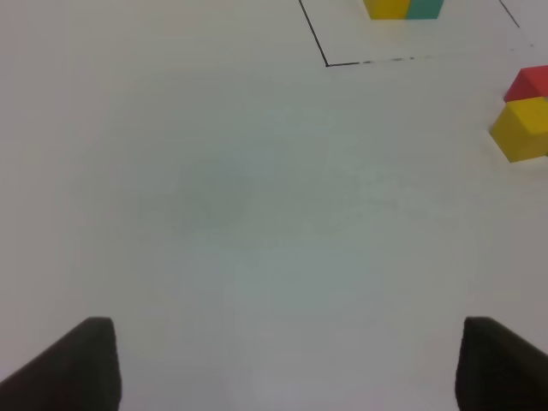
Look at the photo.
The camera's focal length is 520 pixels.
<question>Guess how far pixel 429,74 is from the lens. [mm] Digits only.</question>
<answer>518</answer>
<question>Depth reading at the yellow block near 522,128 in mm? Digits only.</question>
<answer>436</answer>
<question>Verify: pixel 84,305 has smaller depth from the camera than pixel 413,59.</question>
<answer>Yes</answer>
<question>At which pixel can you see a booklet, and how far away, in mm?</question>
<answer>Not in frame</answer>
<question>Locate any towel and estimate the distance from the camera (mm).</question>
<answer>Can't see any towel</answer>
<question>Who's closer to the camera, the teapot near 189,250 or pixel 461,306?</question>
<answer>Teapot not visible</answer>
